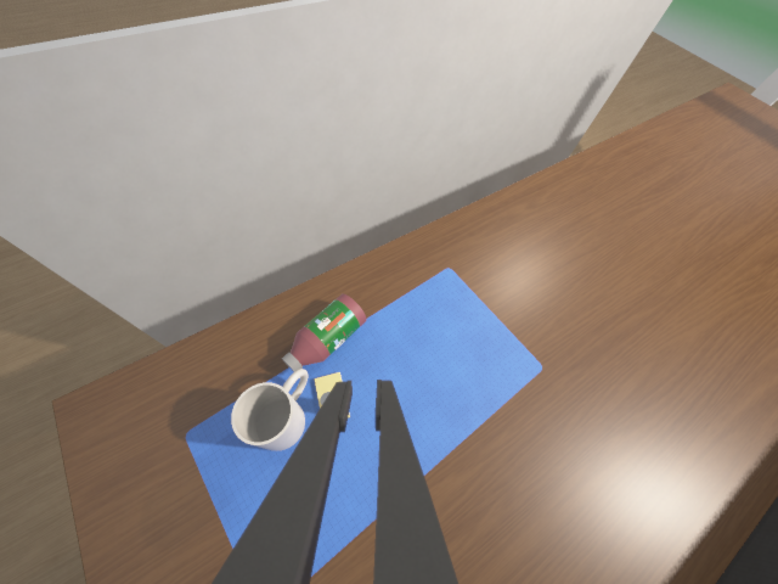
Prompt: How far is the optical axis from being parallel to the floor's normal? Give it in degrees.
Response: Roughly 29°

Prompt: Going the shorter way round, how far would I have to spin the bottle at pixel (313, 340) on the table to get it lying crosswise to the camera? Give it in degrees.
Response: Roughly 48°

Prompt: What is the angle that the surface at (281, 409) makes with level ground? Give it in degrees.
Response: Roughly 0°

